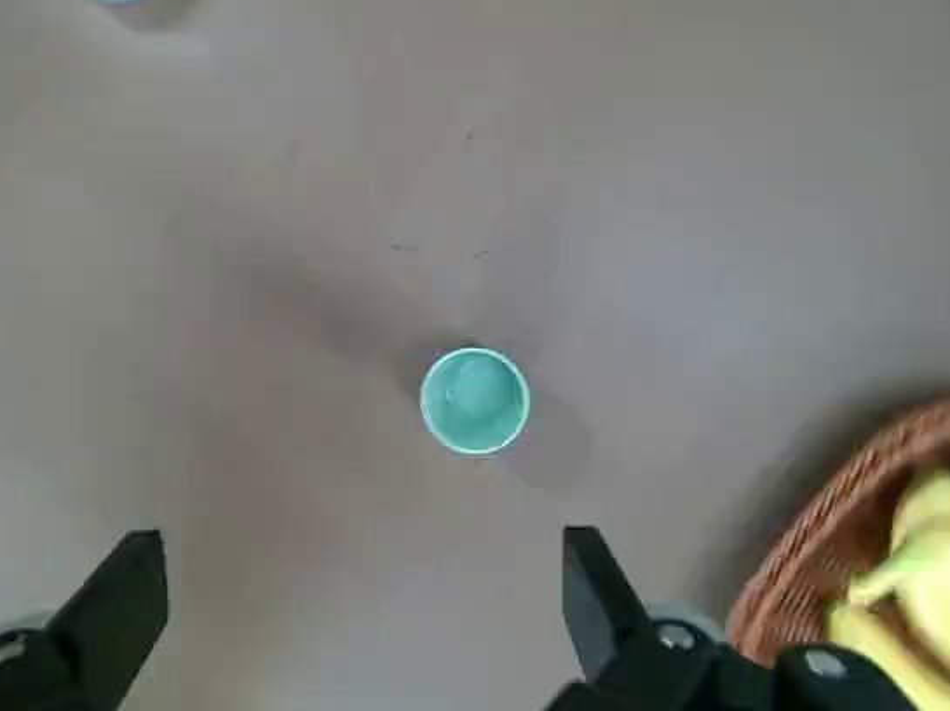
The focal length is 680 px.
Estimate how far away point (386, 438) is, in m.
0.585
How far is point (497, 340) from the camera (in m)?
0.566
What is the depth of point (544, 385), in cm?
55.7
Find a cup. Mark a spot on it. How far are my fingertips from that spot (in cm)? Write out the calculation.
Where the fingertips would meet: at (369, 532), depth ≈ 15.6 cm
Cup: at (471, 399), depth ≈ 56.1 cm
Ahead = object depth - fingertip depth = 56.1 - 15.6 = 40.5 cm
Right of the fingertips ≈ 6.2 cm
Down from the fingertips ≈ 3.2 cm
Total distance = √(ahead² + right² + down²) = √(40.5² + 6.2² + 3.2²) = 41.1 cm
